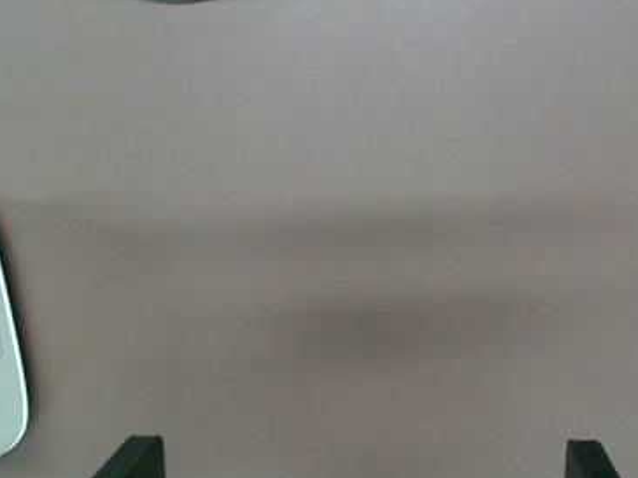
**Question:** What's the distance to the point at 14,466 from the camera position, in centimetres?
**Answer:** 64.5

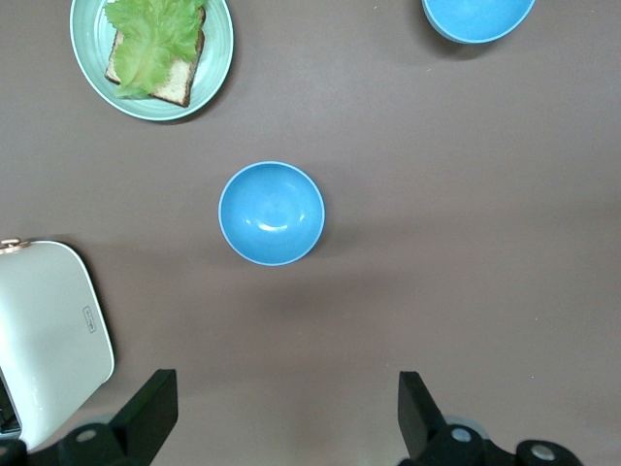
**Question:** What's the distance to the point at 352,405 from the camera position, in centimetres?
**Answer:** 59.6

